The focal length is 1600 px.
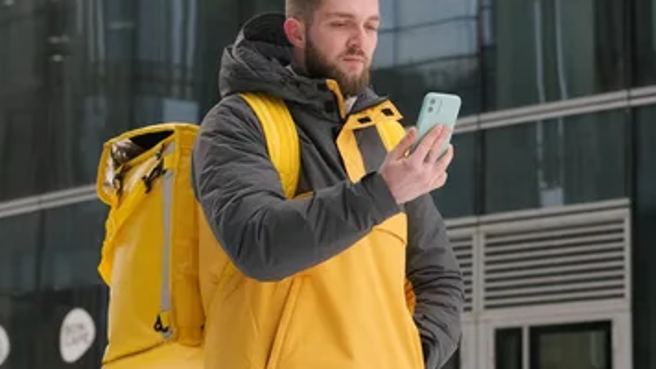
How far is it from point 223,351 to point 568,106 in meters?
8.73

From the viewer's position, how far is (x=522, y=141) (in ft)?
37.7

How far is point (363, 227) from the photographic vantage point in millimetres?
2559

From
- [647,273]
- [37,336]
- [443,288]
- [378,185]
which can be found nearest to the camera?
[378,185]

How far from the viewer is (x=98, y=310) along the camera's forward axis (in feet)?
48.2

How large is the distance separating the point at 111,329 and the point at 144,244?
7.3 inches

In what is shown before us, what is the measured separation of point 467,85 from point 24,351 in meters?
5.79

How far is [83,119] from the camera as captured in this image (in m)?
15.4

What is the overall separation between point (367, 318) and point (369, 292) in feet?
0.15

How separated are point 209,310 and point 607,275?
8.18 m

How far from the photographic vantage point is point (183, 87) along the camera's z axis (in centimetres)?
1437

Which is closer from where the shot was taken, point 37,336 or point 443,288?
point 443,288

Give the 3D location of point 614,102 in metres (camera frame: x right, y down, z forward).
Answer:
(1.96, -0.56, 10.95)

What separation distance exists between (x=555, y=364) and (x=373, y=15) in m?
8.23

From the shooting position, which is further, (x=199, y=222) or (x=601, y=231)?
(x=601, y=231)

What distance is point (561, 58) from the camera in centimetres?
1134

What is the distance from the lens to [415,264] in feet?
10.0

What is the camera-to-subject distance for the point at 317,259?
8.45ft

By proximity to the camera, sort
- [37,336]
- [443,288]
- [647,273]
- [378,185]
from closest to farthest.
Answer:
[378,185], [443,288], [647,273], [37,336]

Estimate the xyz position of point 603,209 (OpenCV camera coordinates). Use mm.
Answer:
(1865, 169, 10816)

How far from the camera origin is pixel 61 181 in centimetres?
1556

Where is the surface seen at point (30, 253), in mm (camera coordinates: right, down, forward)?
(-2897, 672, 15685)

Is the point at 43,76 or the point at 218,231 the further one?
the point at 43,76
